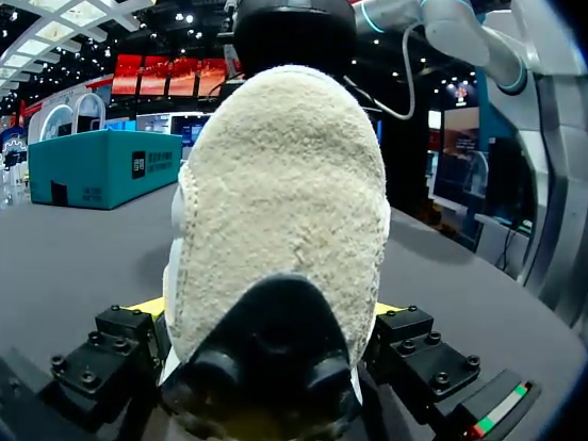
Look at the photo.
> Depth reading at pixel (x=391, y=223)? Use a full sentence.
The distance from the camera to pixel (x=391, y=223) comes out to 40 centimetres.
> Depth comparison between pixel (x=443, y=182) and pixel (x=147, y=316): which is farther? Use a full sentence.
Looking at pixel (x=443, y=182) and pixel (x=147, y=316), the one further back is pixel (x=443, y=182).
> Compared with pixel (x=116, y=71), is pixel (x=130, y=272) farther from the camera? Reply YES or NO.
NO.
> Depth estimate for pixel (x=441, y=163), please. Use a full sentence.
In this image, the depth of pixel (x=441, y=163) is roughly 411 centimetres.
